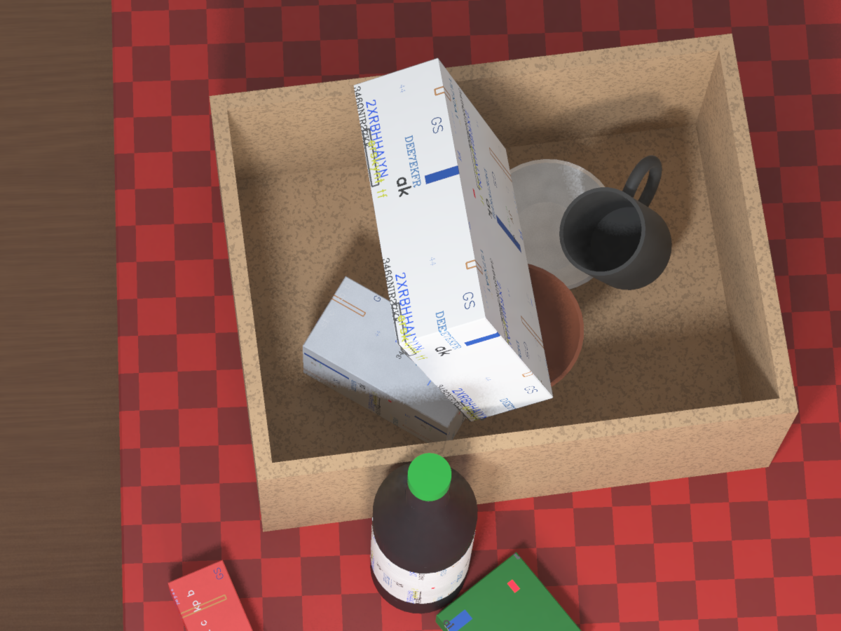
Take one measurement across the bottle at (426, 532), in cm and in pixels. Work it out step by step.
Actual size ≈ 7.4 cm
Endpoints: (371, 530), (473, 535)
Size in pixels = √((473 − 371)² + (535 − 530)²) = 102 px
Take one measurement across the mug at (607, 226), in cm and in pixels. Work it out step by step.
Actual size ≈ 8.5 cm
Endpoints: (559, 233), (663, 219)
Size in pixels = √((663 − 559)² + (233 − 219)²) = 105 px
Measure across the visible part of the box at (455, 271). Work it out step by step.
Actual size ≈ 26.6 cm
Endpoints: (416, 65), (484, 417)
Size in pixels = √((484 − 416)² + (417 − 65)²) = 359 px
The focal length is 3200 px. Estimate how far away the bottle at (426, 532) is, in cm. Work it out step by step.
Depth = focal length × actual size / size in pixels = 3200 × 7.4 / 102 = 232.2 cm
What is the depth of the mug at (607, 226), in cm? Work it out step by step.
Depth = focal length × actual size / size in pixels = 3200 × 8.5 / 105 = 259.0 cm
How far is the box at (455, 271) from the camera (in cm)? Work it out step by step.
Depth = focal length × actual size / size in pixels = 3200 × 26.6 / 359 = 237.1 cm
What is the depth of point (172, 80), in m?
2.598
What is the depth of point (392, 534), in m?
2.290
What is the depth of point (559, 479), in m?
2.462
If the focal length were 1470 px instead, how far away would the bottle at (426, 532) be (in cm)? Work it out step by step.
Depth = focal length × actual size / size in pixels = 1470 × 7.4 / 102 = 106.6 cm
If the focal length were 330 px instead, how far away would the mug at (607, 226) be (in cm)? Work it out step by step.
Depth = focal length × actual size / size in pixels = 330 × 8.5 / 105 = 26.7 cm
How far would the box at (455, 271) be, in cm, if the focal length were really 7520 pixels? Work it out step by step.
Depth = focal length × actual size / size in pixels = 7520 × 26.6 / 359 = 557.2 cm
